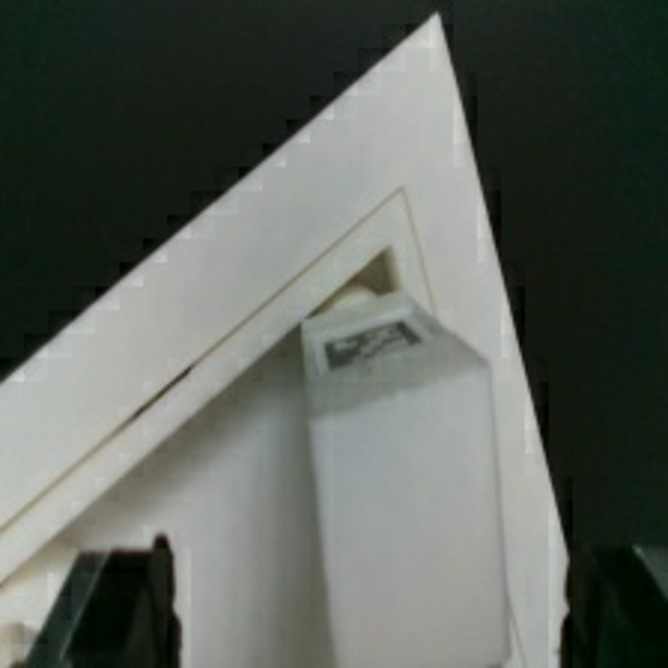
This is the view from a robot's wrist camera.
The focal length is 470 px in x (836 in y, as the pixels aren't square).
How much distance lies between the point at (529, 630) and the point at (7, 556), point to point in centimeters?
15.4 cm
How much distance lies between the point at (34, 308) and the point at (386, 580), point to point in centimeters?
13.6 cm
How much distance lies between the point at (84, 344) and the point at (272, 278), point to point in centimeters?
5.2 cm
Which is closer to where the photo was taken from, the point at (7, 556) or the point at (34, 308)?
the point at (7, 556)
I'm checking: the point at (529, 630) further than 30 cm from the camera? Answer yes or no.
no
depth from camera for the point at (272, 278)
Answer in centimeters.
13.1 cm
